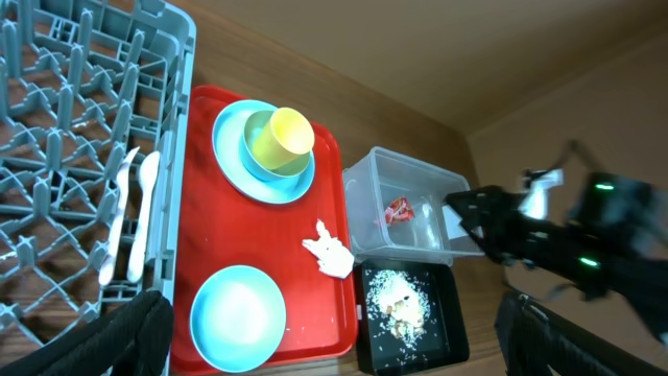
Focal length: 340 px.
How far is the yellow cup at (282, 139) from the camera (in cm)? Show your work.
True span ≈ 9.5 cm
Edge pixels: (260, 162), (304, 118)
Span in the image = √((304 - 260)² + (162 - 118)²) = 62 px
Distance = focal length × true span / span in the image = 340 × 9.5 / 62 = 52.1 cm
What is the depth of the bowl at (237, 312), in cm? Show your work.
True span ≈ 11.2 cm
Edge pixels: (190, 319), (285, 319)
Span in the image = 285 - 190 = 95 px
Distance = focal length × true span / span in the image = 340 × 11.2 / 95 = 40.1 cm
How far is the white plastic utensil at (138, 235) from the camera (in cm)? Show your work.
True span ≈ 14.9 cm
Edge pixels: (132, 282), (151, 154)
Span in the image = √((151 - 132)² + (282 - 154)²) = 129 px
Distance = focal length × true span / span in the image = 340 × 14.9 / 129 = 39.3 cm
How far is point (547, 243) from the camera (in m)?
0.398
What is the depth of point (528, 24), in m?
0.710
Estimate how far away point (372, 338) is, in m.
0.565
